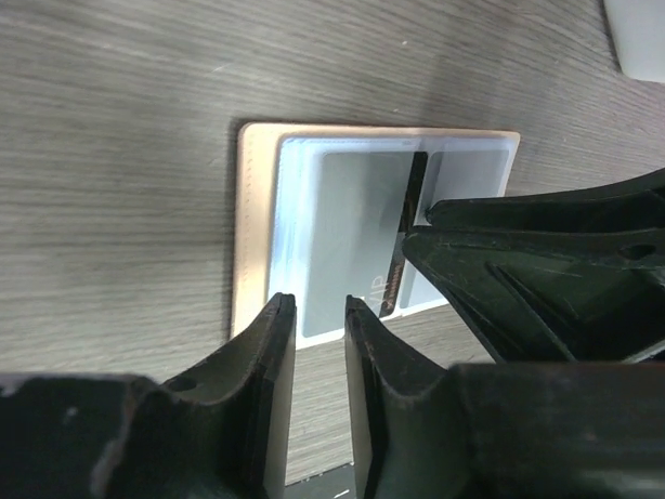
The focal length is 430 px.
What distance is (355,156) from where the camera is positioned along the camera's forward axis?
168 millimetres

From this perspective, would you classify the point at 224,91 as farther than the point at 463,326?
No

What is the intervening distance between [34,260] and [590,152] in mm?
309

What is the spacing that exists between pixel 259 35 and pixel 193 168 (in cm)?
4.8

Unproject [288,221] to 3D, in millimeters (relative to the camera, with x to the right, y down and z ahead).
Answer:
(-17, -11, 166)

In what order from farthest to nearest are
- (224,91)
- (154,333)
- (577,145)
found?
(577,145) > (154,333) > (224,91)

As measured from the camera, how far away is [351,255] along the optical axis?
0.189 metres

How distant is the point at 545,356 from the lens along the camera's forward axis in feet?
0.515

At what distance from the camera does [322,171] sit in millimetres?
163

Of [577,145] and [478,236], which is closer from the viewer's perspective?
[478,236]

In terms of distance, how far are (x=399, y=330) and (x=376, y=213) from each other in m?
0.091

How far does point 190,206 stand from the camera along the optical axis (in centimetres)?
14.9

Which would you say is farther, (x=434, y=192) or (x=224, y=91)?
(x=434, y=192)

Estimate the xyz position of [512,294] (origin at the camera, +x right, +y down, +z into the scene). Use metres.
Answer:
(0.067, 0.017, 0.157)

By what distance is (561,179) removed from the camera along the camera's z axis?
0.274 m

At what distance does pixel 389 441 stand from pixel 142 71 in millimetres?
119

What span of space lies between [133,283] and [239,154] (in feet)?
0.194

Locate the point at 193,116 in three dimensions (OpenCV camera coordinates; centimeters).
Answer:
(-4.5, -4.3, 13.7)

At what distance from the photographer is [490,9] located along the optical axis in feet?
0.603

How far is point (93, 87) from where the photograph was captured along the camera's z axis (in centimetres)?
11.9

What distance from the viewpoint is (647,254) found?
0.408 ft

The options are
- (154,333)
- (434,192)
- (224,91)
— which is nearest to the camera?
(224,91)

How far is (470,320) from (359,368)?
0.078 meters
